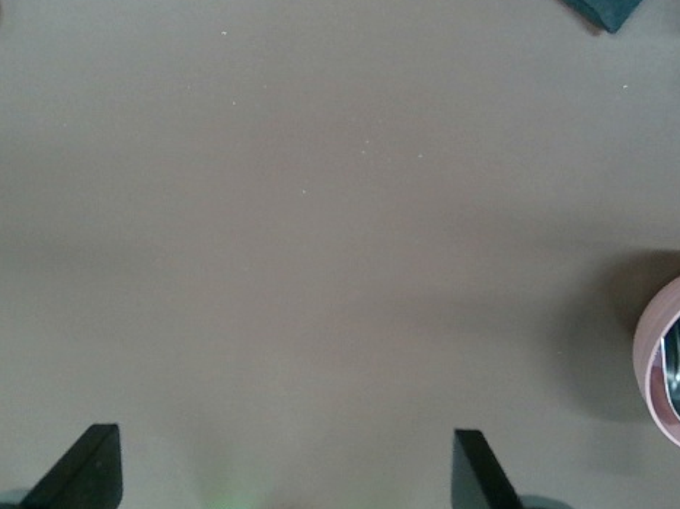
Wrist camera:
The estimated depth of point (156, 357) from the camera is 24 in.
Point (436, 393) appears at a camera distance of 25 in.
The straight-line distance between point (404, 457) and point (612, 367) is 10 in.
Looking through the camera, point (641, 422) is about 25 in away.
